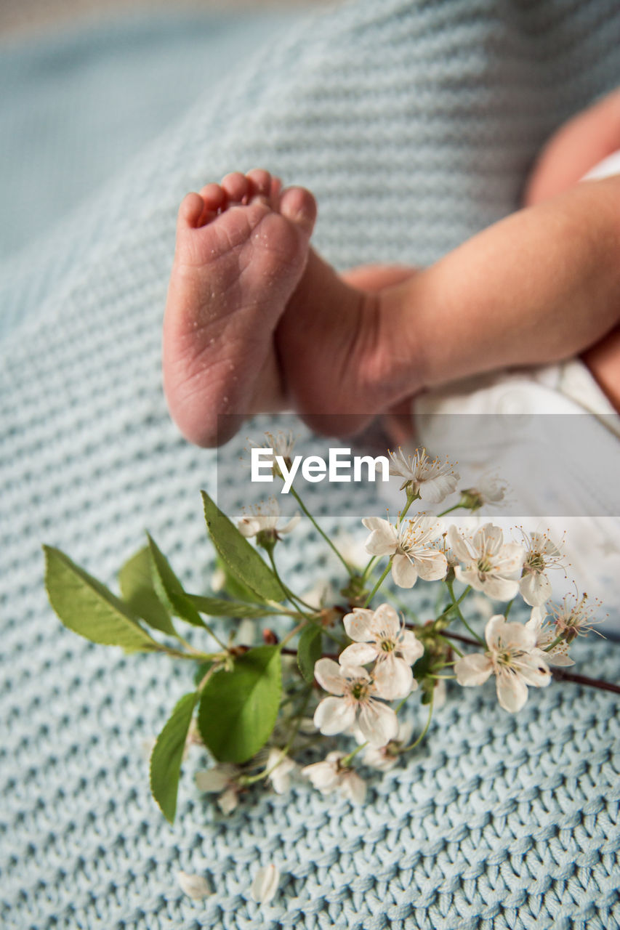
the cherry blossom cluster or the green leaf at (x=171, y=755) in front:
The cherry blossom cluster
direct distance the cherry blossom cluster at (x=403, y=647)–the green leaf at (x=171, y=755):
8cm
the white blossom at (x=506, y=663) depth (from camera):
21cm
the spot at pixel (x=542, y=437) depth from viewpoint:
29cm
shallower of the spot at pixel (x=245, y=673) and the spot at pixel (x=326, y=346):
The spot at pixel (x=245, y=673)
the spot at pixel (x=198, y=291) distance from lens:
26cm
d(the white blossom at (x=506, y=663), the spot at pixel (x=542, y=437)):
10cm
